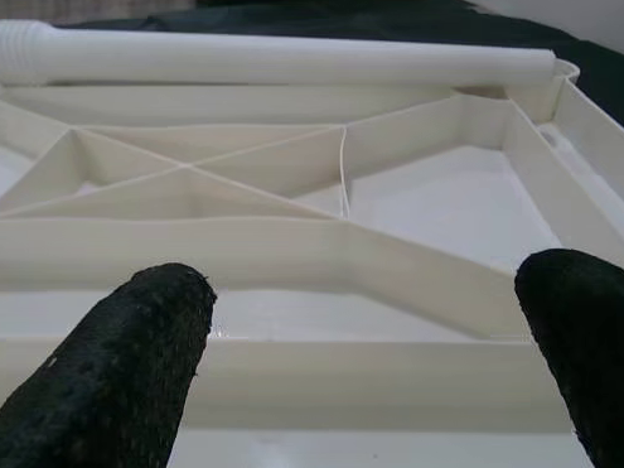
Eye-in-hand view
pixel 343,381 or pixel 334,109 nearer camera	pixel 343,381
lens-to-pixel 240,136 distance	31.4 cm
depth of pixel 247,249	22.3 cm
